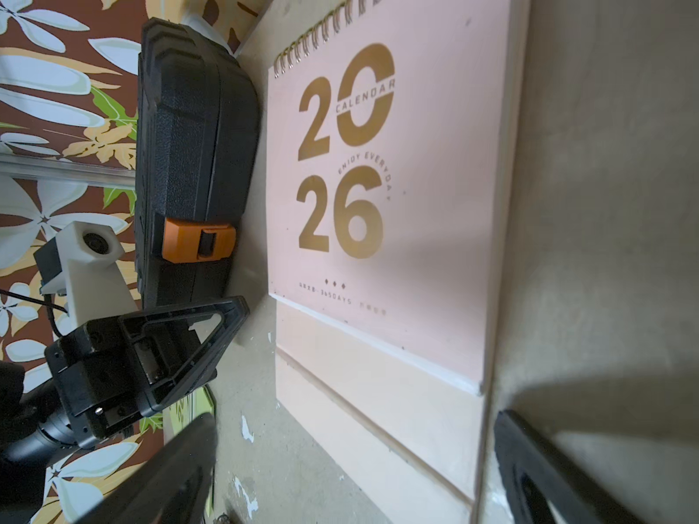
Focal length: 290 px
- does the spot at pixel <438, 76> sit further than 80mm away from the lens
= yes
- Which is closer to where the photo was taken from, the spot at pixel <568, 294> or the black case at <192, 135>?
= spot at pixel <568, 294>
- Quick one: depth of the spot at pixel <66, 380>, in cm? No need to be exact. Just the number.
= 19
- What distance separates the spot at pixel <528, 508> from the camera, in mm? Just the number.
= 79
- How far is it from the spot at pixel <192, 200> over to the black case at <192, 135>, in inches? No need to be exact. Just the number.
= 2
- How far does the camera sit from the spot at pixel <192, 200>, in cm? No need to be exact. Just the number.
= 23
